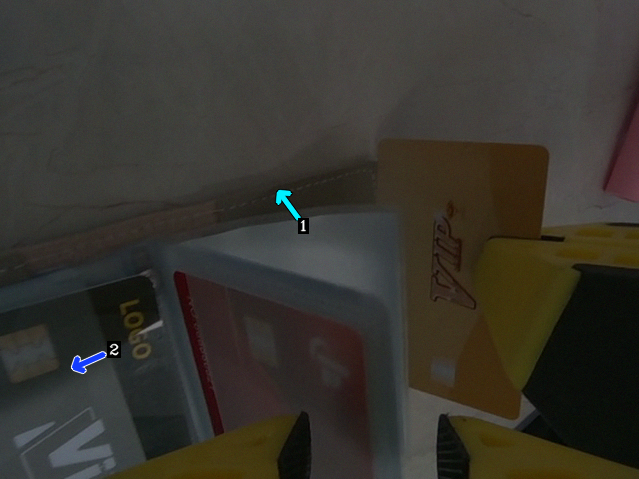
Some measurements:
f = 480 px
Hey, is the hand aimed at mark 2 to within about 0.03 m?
No
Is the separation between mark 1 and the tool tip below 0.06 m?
No
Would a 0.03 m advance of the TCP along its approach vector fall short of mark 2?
No
